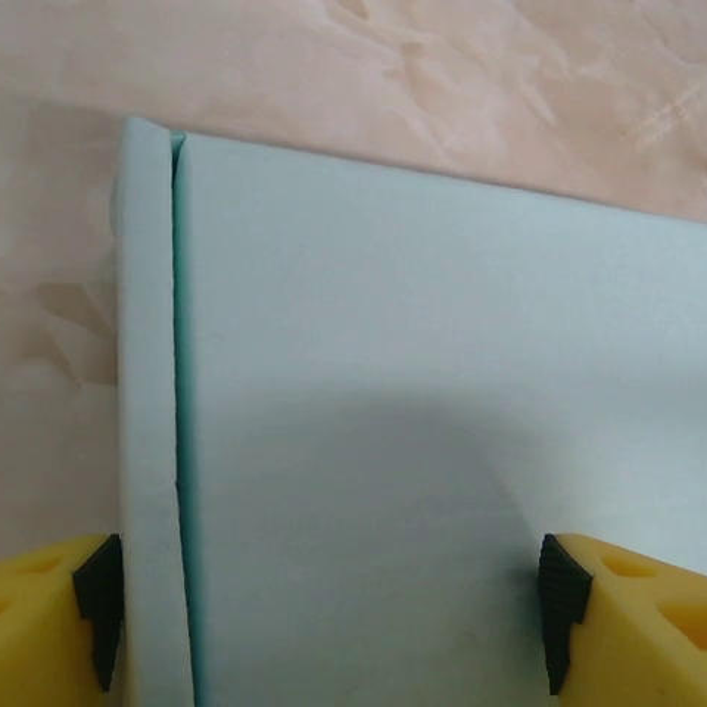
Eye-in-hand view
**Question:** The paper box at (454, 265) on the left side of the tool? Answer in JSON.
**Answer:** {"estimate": false}

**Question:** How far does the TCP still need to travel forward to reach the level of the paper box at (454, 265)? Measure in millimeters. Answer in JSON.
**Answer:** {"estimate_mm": 30}

